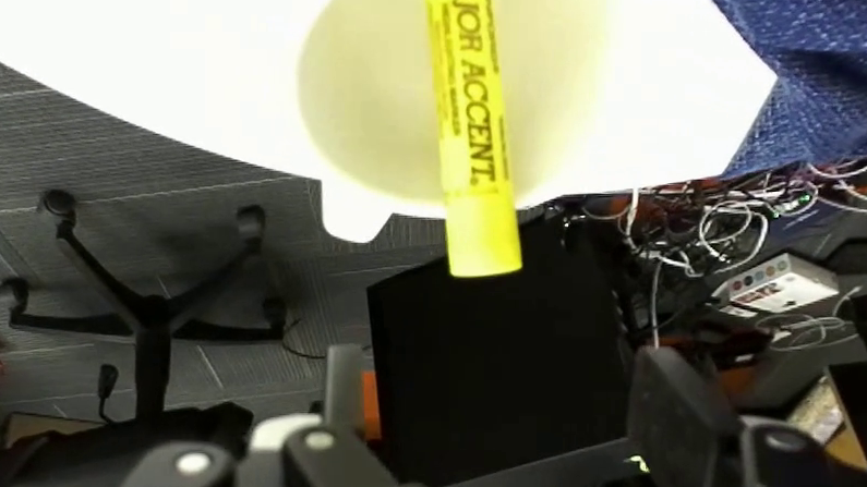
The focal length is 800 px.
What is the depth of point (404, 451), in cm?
166.3
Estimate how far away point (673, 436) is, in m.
0.146
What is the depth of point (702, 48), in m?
0.297
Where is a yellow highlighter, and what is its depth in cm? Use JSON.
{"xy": [471, 94], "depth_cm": 18.4}
